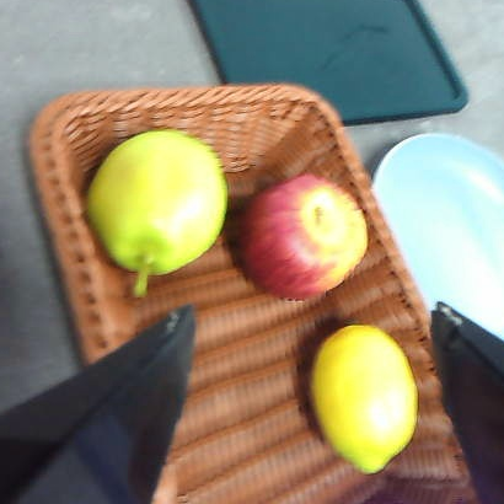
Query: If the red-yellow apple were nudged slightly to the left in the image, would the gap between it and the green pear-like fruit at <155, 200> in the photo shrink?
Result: yes
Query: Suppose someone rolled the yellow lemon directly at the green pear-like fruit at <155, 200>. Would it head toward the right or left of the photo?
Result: left
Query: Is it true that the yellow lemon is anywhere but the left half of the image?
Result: yes
